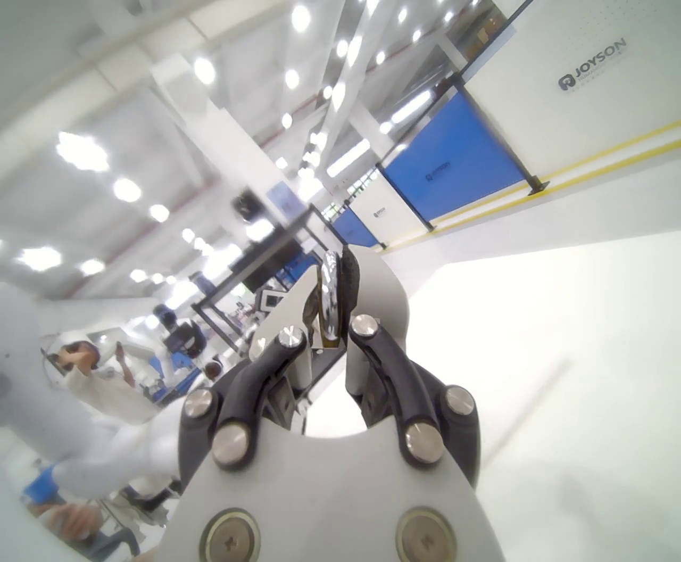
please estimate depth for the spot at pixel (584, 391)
245 millimeters
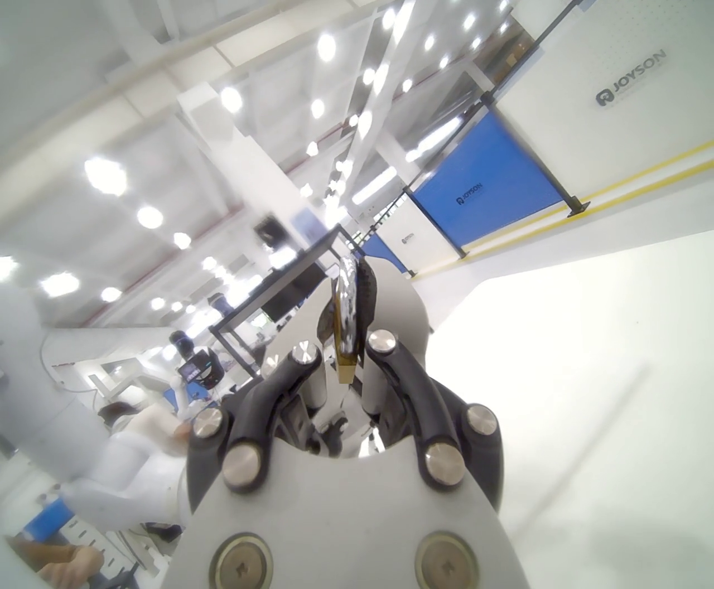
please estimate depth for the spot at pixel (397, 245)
4220 millimeters
